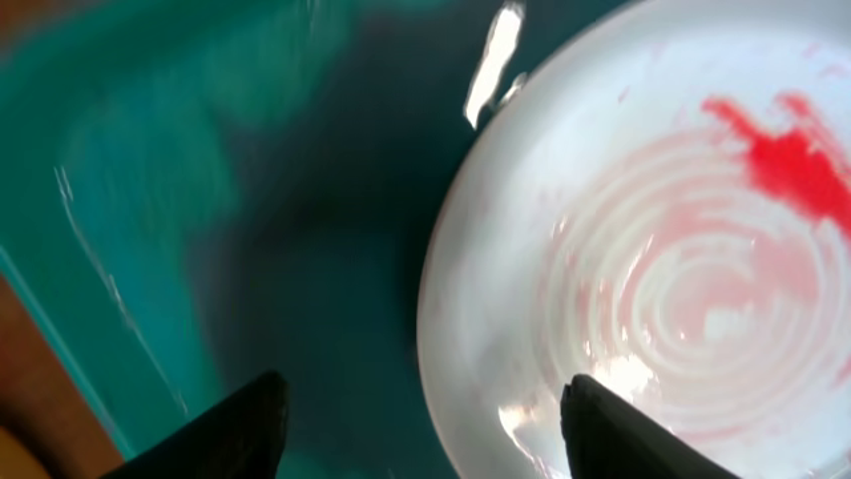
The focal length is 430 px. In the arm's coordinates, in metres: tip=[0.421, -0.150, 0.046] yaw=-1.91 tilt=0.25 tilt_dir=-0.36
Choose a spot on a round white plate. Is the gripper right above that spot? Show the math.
Round white plate: pixel (640, 254)
Going straight down, the gripper lands at: (424, 317)
Offset right in the picture ≈ 0.068 m
Offset up in the picture ≈ 0.021 m
Picture right, in the arm's axes = (cos(yaw), sin(yaw)) = (cos(-1.91), sin(-1.91)) = (-0.333, -0.943)
Picture up, in the arm's axes = (-sin(yaw), cos(yaw)) = (0.943, -0.333)
Move = offset right * picture right + offset up * picture up = 0.068 * (-0.333, -0.943) + 0.021 * (0.943, -0.333) = (-0.003, -0.071) m
New position = tip + move = (0.421, -0.150) + (-0.003, -0.071) = (0.418, -0.221) m
Distance to move = sqrt((-0.003)^2 + (-0.071)^2) = 0.071 m
Lined up (within 0.02 m)? 0.071 >= 0.02, so no
